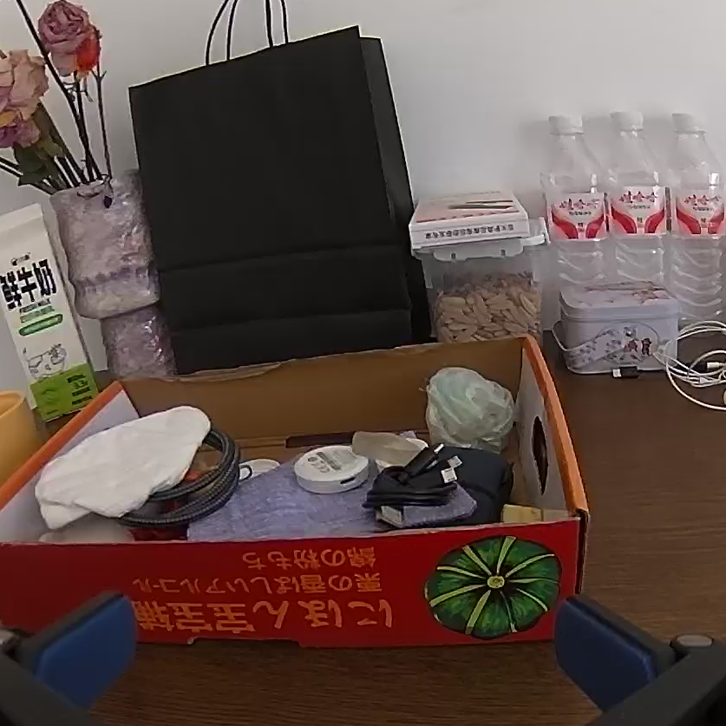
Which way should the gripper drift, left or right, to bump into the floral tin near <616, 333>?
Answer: Right
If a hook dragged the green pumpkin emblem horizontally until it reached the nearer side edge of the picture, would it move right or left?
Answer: Right
